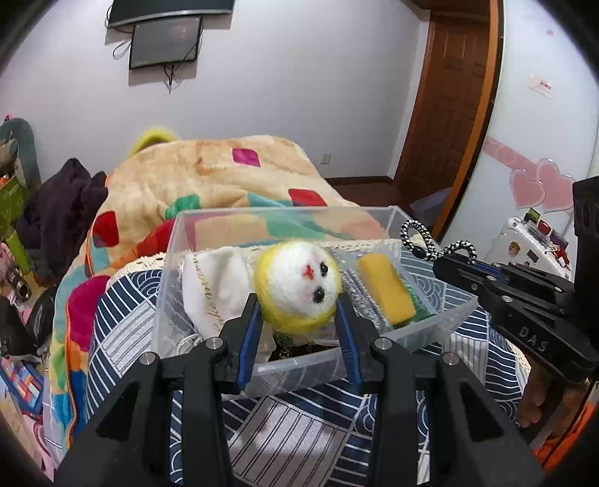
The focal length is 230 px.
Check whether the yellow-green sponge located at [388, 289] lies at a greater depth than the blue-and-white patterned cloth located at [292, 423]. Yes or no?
yes
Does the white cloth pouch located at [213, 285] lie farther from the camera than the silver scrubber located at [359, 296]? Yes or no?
no
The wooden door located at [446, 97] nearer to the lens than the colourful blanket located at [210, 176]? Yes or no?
no
